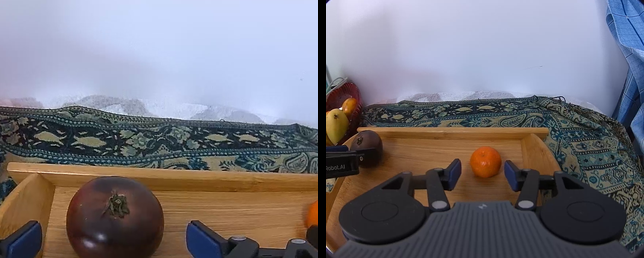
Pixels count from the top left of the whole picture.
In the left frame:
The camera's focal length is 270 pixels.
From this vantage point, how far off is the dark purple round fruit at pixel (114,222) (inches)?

6.1

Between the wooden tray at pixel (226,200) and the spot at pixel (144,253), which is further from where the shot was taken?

wooden tray at pixel (226,200)

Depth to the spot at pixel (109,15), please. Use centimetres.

35.8

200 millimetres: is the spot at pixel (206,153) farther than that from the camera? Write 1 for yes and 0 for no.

1

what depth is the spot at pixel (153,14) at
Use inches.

14.3

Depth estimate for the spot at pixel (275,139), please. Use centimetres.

38.3

